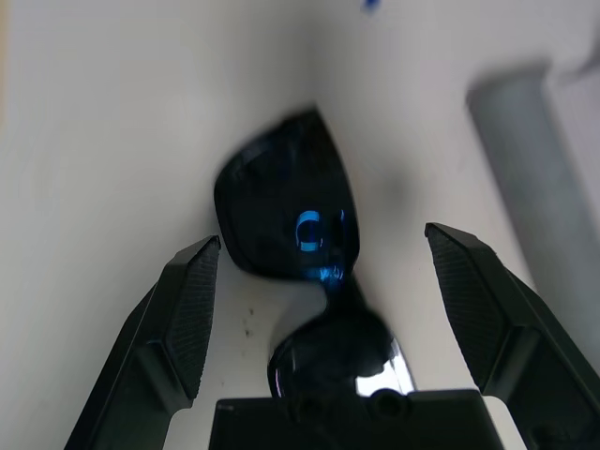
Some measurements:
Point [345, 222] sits 5.7 inches from the camera.
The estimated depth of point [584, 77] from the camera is 8.2 inches.
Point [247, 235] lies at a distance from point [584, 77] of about 8.4 inches.
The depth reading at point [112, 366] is 3.2 inches.
